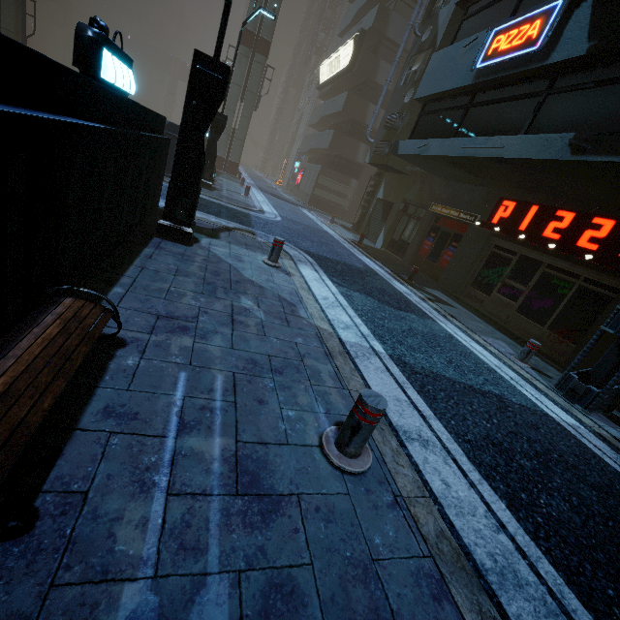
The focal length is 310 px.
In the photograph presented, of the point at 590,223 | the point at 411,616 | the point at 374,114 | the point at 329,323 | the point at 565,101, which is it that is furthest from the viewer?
the point at 374,114

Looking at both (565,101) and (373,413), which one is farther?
(565,101)

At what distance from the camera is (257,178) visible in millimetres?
37094

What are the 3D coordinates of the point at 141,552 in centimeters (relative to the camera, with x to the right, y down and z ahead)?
(-84, 121, 155)

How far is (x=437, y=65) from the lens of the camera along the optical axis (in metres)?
10.9

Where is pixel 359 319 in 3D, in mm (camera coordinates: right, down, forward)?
(938, 173, 5828)

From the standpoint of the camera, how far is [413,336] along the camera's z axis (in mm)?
6059

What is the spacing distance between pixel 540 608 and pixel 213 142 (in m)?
15.2

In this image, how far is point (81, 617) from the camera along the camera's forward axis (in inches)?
50.6

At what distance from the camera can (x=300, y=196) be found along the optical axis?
3183cm

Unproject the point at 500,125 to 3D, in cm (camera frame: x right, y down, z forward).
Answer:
(503, -488, 820)

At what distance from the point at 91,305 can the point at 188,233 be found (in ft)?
12.0

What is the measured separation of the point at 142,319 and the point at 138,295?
53cm

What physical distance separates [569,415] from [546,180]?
230 inches

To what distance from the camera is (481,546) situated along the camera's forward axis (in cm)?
233

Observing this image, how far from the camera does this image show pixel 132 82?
3838 mm

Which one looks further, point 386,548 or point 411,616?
point 386,548

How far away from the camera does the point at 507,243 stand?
34.2 feet

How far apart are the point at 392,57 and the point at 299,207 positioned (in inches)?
618

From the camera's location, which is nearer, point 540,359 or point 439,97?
point 540,359

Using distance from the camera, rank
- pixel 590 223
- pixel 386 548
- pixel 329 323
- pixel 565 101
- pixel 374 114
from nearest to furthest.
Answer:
pixel 386 548, pixel 329 323, pixel 565 101, pixel 590 223, pixel 374 114

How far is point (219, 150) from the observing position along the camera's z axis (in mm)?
26141

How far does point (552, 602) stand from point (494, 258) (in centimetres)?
1081
